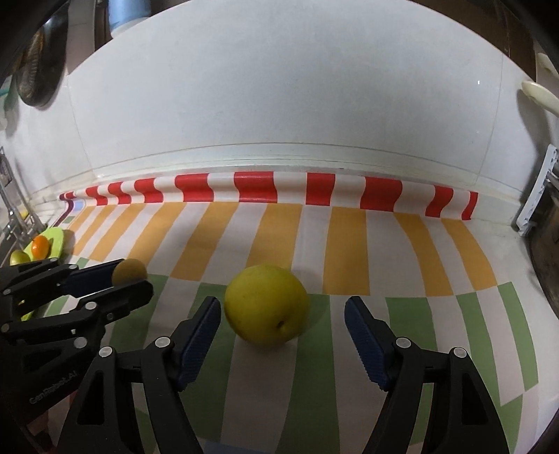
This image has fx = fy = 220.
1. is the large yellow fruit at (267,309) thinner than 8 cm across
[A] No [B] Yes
[B] Yes
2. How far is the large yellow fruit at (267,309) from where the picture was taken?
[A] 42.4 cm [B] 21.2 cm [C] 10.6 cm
[C] 10.6 cm
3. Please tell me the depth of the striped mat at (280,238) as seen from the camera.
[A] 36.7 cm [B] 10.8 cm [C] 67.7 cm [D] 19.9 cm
[D] 19.9 cm
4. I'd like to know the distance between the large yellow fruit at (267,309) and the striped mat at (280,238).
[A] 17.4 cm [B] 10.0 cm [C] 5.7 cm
[B] 10.0 cm
